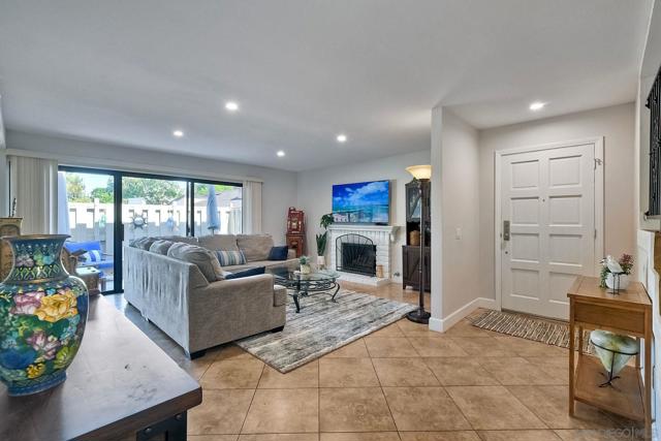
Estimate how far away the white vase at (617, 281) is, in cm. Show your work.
Endpoints: (604, 281), (629, 281)
True span ~ 15.9 cm
Span in the image = 629 - 604 = 25 px
Focal length ~ 300 px
Depth = focal length * true span / span in the image = 300 * 15.9 / 25 = 190.8 cm
